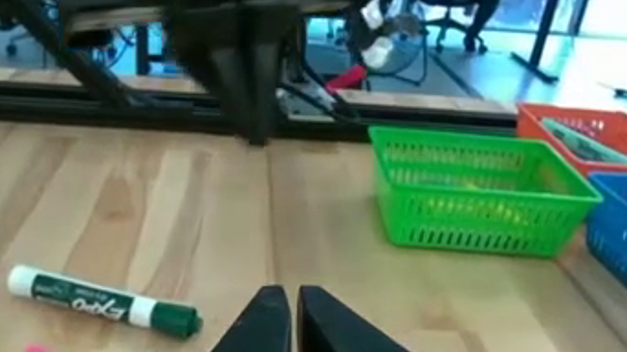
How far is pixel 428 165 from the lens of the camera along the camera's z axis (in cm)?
52.6

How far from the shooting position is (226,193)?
497mm

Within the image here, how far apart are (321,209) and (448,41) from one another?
407.2cm

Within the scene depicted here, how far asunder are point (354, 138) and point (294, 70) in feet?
0.31

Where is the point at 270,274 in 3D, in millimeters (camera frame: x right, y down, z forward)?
(-30, 66, 398)

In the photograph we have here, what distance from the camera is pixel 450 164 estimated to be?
1.732 ft

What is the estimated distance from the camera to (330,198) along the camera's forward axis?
1.683 ft

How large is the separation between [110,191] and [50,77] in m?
0.29

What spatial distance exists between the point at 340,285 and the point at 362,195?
14.0cm

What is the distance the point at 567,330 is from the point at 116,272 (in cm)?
28.8

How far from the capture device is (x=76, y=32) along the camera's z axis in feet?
1.00

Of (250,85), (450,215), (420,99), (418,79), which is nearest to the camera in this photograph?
(250,85)

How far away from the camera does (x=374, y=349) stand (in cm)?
7.9

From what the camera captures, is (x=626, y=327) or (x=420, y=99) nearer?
(x=626, y=327)

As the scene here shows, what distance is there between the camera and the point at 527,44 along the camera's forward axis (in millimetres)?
4560

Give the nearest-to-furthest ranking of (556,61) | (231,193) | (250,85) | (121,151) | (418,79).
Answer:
(250,85) → (231,193) → (121,151) → (418,79) → (556,61)

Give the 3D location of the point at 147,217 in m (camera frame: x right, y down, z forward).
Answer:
(-0.127, 0.031, 0.446)

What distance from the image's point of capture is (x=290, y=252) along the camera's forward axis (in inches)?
16.87

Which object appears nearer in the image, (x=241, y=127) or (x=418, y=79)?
(x=241, y=127)

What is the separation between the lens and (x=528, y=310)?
0.40 metres

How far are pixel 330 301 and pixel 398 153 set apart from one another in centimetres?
43.0

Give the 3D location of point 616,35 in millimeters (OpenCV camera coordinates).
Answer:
(2213, -1023, 4720)

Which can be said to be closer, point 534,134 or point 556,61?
point 534,134
